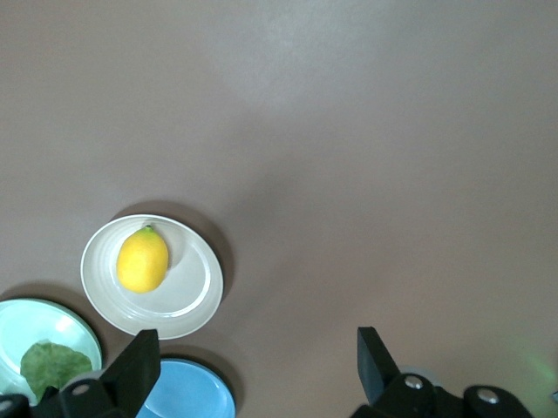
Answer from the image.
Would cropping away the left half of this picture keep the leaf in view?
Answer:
no
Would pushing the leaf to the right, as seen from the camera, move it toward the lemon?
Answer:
yes
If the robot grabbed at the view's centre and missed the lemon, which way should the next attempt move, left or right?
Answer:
left
